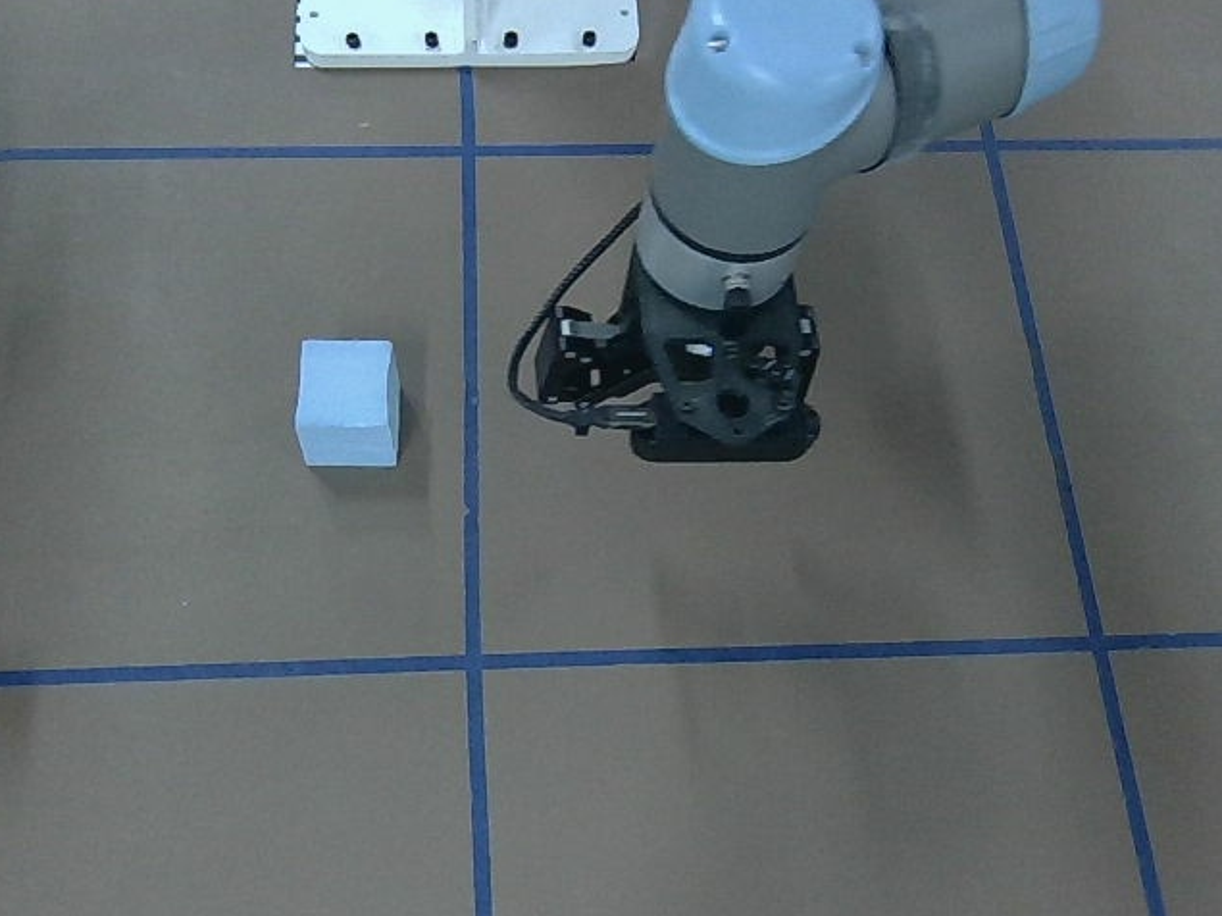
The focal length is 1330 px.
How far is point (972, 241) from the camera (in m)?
0.989
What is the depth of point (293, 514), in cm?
87.4
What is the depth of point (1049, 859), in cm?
80.3
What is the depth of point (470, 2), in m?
0.998
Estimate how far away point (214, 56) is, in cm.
102.0
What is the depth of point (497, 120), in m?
1.008
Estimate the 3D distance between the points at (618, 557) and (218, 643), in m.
0.261
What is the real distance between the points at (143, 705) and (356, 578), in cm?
15.1
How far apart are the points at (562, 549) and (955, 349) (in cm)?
32.5
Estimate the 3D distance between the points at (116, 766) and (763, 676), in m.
0.399
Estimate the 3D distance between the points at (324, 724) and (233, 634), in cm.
8.4
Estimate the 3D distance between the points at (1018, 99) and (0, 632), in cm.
65.5
